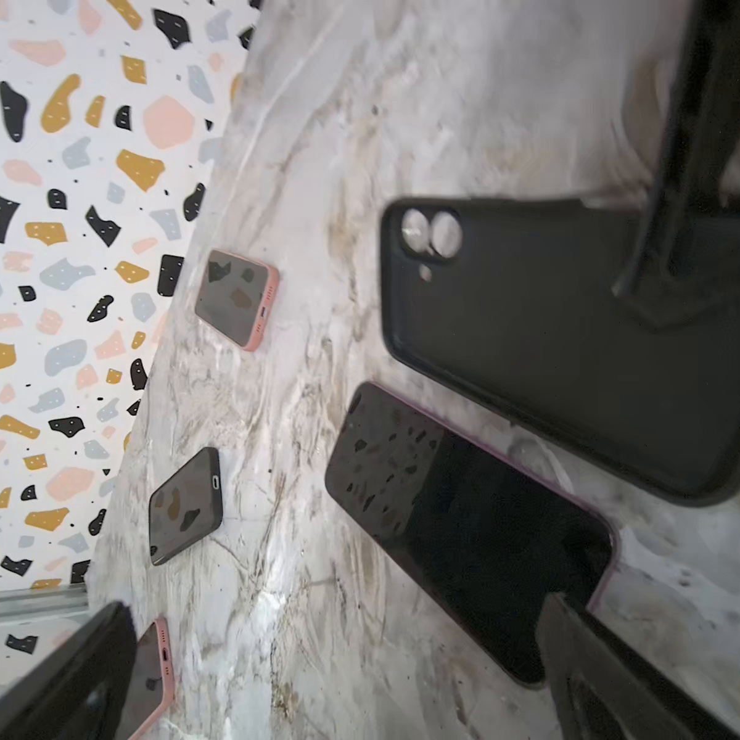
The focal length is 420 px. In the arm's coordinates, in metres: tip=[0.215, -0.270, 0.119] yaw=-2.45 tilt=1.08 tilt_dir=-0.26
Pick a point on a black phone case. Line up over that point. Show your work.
Black phone case: at (513, 325)
Spot straight below the gripper: (534, 591)
Offset right in the image ~ 0.018 m (as if seen from straight overhead; perspective puts the point's pixel left of the landing spot)
Offset up in the image ~ 0.094 m
Image right, in the arm's axes = (cos(yaw), sin(yaw)) = (cos(-2.45), sin(-2.45)) = (-0.770, -0.638)
Image up, in the arm's axes = (-sin(yaw), cos(yaw)) = (0.638, -0.770)
Move = offset right * image right + offset up * image up = 0.018 * (-0.770, -0.638) + 0.094 * (0.638, -0.770) = (0.046, -0.084) m
Goal = tip + move = (0.215, -0.270) + (0.046, -0.084) = (0.261, -0.354) m
Length of the move = sqrt(0.046**2 + (-0.084)**2) = 0.096 m
Lined up already (within 0.02 m)? 0.096 >= 0.02, so no
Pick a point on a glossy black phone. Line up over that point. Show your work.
Glossy black phone: at (184, 502)
Spot straight below the gripper: (534, 591)
Offset right in the image ~ -0.331 m
Offset up in the image ~ 0.056 m
Image right, in the arm's axes = (cos(yaw), sin(yaw)) = (cos(-2.45), sin(-2.45)) = (-0.770, -0.638)
Image up, in the arm's axes = (-sin(yaw), cos(yaw)) = (0.638, -0.770)
Move = offset right * image right + offset up * image up = -0.331 * (-0.770, -0.638) + 0.056 * (0.638, -0.770) = (0.291, 0.168) m
Goal = tip + move = (0.215, -0.270) + (0.291, 0.168) = (0.506, -0.102) m
Length of the move = sqrt(0.291**2 + 0.168**2) = 0.336 m
Lined up already (within 0.02 m)? 0.336 >= 0.02, so no
